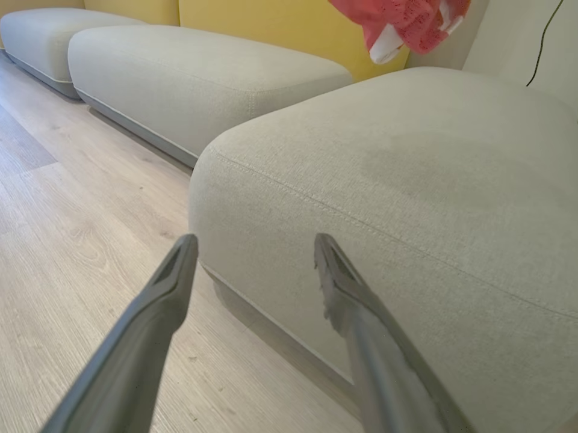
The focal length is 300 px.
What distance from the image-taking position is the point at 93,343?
51.0 centimetres

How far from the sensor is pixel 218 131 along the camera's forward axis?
0.755 metres

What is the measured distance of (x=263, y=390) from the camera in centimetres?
50.2

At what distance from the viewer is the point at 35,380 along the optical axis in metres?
0.445

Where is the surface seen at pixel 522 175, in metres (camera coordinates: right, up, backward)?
(0.301, 0.053, -0.395)

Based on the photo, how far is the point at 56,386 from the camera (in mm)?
445

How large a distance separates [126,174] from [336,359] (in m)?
0.890

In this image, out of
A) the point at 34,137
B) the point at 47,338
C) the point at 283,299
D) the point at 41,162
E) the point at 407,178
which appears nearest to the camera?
the point at 407,178

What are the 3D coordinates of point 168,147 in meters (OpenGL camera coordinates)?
(-0.413, 0.236, -0.963)

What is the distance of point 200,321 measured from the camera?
22.82 inches

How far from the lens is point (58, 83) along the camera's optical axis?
4.425 ft

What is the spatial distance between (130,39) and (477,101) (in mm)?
1130

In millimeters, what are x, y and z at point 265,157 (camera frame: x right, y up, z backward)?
(-34, 84, -417)

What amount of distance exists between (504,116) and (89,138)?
1365mm

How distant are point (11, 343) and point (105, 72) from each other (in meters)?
0.988

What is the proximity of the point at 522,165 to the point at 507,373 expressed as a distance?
0.277 metres

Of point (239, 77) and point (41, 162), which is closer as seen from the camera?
point (239, 77)

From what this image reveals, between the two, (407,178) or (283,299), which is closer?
(407,178)

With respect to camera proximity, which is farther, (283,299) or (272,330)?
(272,330)

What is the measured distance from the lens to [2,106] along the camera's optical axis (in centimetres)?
128.8

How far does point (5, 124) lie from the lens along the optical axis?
3.757 ft

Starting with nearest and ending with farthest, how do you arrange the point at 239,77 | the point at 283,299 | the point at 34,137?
the point at 283,299, the point at 239,77, the point at 34,137

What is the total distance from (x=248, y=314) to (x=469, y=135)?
51.2 centimetres
